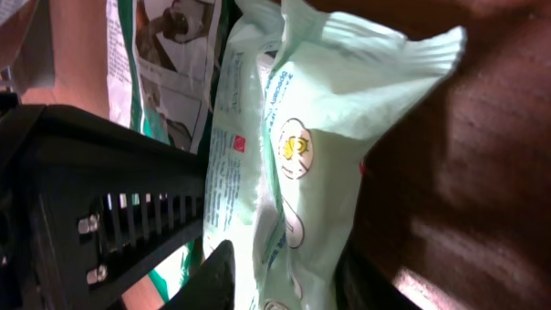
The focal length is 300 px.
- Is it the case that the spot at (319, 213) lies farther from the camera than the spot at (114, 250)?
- Nope
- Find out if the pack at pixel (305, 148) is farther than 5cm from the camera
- Yep
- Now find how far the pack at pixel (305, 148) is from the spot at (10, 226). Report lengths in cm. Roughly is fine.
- About 8cm
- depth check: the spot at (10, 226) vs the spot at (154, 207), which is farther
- The spot at (154, 207)
